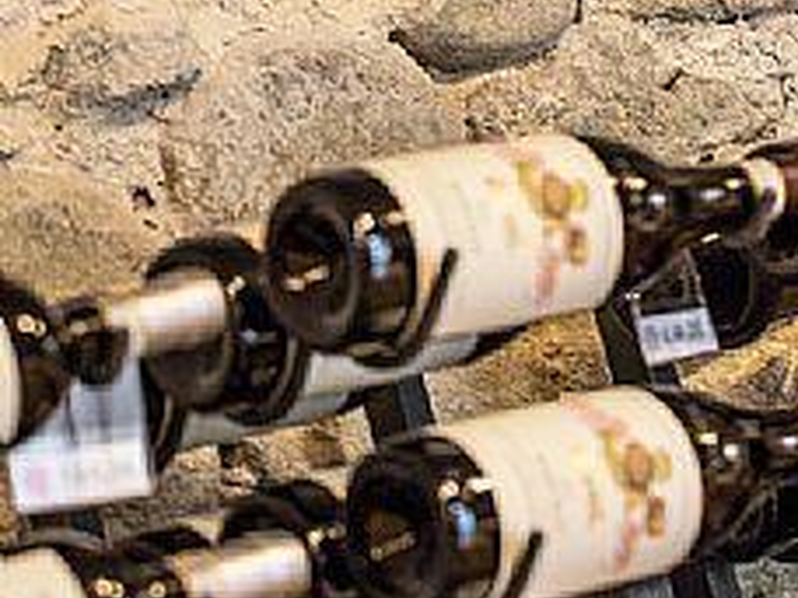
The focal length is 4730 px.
Distance of the dark bottle glass at (x=498, y=271) from the lens?
2.17 metres

Range to the small paper tag at (x=673, y=319)?
2.31 metres

What distance separates the small paper tag at (x=673, y=319) from the dark glass wine bottle at (x=586, y=491)?
0.15 metres

Verify: the dark glass wine bottle at (x=586, y=491) has smaller depth from the camera than pixel (x=362, y=5). Write 1 for yes and 0 for no.
1

Check whether the distance from the camera to the bottle label at (x=607, y=501) is below 1.2 metres. Write 1 for yes and 0 for no.
0

For pixel (x=152, y=40) and pixel (x=512, y=264), how much farther from the camera is the first?
0.38 metres

What distance separates pixel (x=442, y=204) from the camera?
2.16 metres

